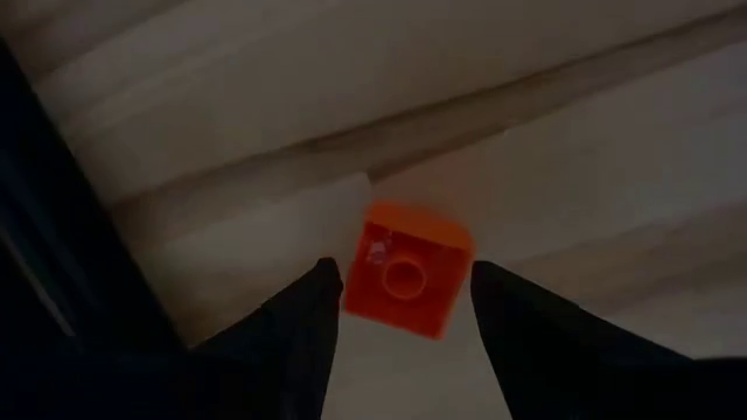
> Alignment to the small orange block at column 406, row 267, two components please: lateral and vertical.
Left: 2 mm, up: 7 mm
